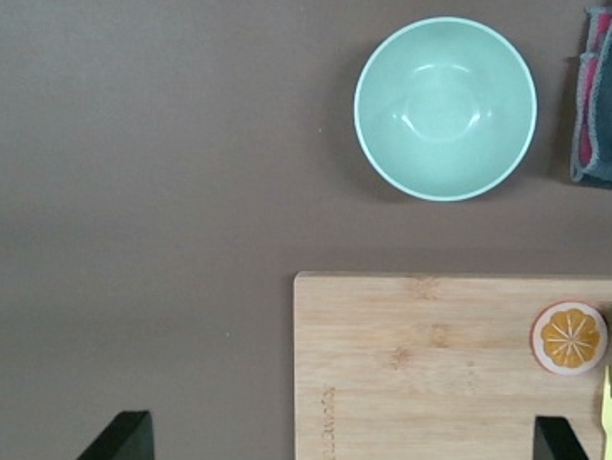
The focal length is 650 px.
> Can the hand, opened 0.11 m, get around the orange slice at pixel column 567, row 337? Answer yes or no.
Yes
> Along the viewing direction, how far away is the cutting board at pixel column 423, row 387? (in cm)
That's 49.5 cm.
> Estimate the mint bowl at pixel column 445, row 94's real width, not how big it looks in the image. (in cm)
roughly 11.9 cm
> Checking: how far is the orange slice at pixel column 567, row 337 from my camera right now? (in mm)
It's 485 mm away.
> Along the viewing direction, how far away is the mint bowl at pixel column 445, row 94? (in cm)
It's about 46.1 cm away.
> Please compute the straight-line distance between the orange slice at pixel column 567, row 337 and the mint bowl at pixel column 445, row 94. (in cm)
20.2 cm
